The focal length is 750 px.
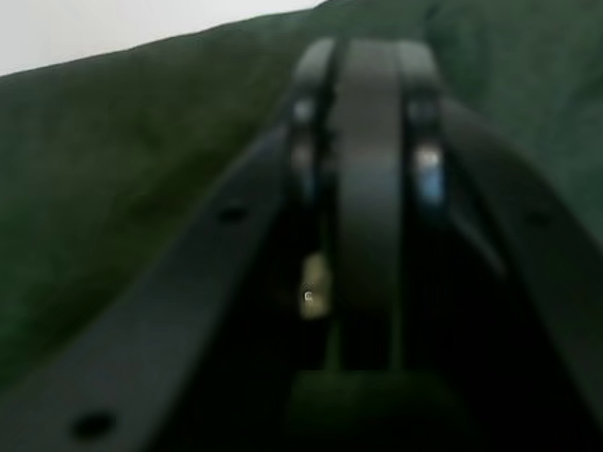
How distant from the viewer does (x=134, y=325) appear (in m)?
0.073

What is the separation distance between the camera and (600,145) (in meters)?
0.163

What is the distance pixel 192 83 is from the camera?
0.526ft

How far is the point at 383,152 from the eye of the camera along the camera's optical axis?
9.2 centimetres

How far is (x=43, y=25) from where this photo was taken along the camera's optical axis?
0.177m

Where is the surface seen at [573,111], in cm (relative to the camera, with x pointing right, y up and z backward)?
(6.2, 2.6, -16.3)

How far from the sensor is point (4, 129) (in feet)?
0.526

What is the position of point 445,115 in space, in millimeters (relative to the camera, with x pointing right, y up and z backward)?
(20, 15, -100)

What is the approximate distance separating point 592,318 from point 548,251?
11 mm

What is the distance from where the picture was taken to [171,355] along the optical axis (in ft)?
0.224

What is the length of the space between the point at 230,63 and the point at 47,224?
5.0 centimetres

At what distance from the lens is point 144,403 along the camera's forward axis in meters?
0.063

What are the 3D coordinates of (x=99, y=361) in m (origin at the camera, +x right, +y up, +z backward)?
(-0.017, -0.011, -0.068)

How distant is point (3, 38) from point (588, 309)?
152 millimetres

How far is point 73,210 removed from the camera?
156 millimetres

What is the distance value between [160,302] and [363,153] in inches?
1.24
